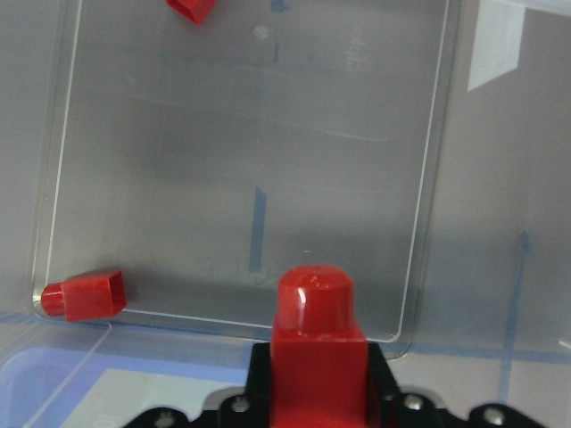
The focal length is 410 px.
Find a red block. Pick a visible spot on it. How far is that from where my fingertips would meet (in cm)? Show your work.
Where the fingertips would meet: at (319, 363), depth: about 16.0 cm
Red block: at (87, 296), depth: about 31.5 cm
Ahead = object depth - fingertip depth = 31.5 - 16.0 = 15.5 cm
Right of the fingertips: about -16.6 cm
Down from the fingertips: about 0.5 cm
Straight-line distance = sqrt(ahead^2 + right^2 + down^2) = sqrt(15.5^2 + (-16.6)^2 + 0.5^2) = 22.7 cm
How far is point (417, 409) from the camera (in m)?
0.11
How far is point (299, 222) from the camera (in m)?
0.36
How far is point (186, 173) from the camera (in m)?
0.35
